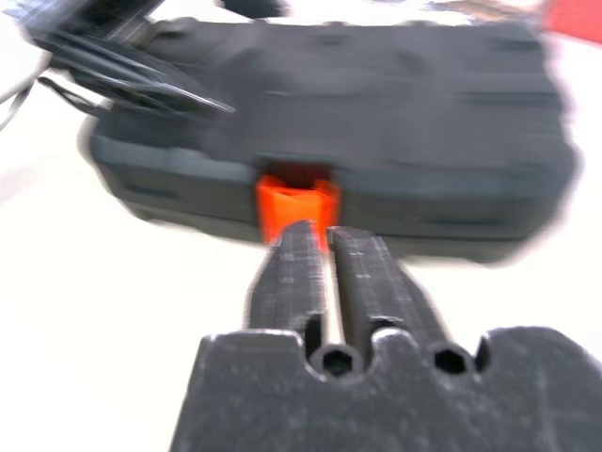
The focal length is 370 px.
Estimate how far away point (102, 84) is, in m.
0.169
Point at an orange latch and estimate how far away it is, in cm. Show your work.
Location: (283, 206)
Edges: (258, 209), (337, 216)
Apparent span = √((337 - 258)² + (216 - 209)²) = 79 px
Physical span ≈ 3.8 cm
Distance from the camera = focal length × physical span / apparent span = 370 × 3.8 / 79 = 17.8 cm
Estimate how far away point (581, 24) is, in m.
0.302
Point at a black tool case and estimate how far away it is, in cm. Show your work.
Location: (431, 121)
Edges: (89, 136), (566, 143)
Apparent span = √((566 - 89)² + (143 - 136)²) = 477 px
Physical span ≈ 22.9 cm
Distance from the camera = focal length × physical span / apparent span = 370 × 22.9 / 477 = 17.8 cm
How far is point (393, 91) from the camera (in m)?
0.188
